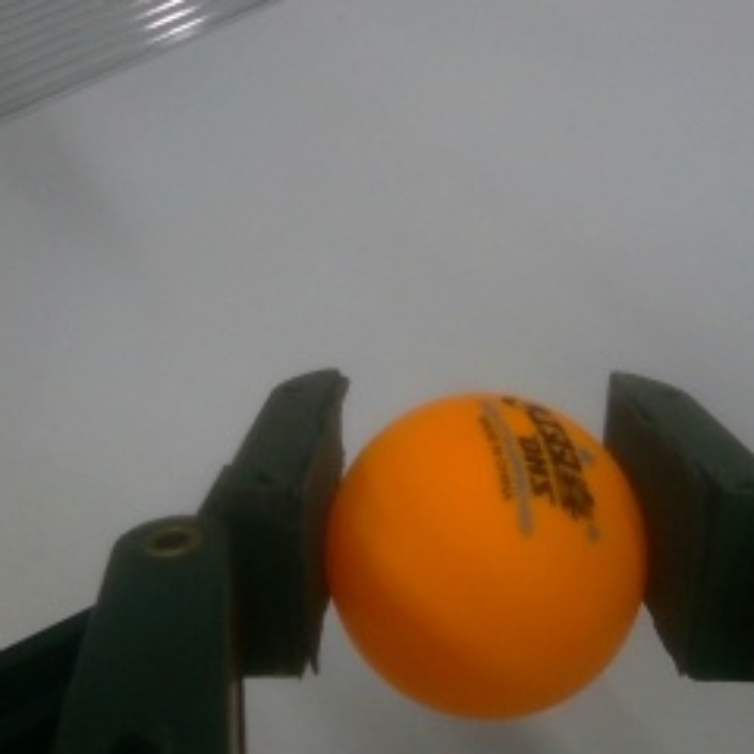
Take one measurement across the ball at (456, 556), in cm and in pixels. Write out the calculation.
Physical size ≈ 3.4 cm
Edges: (328, 556), (645, 556)
Size in the image = 645 - 328 = 317 px
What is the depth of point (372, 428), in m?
0.175
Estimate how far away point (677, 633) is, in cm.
7.5
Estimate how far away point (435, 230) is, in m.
0.210
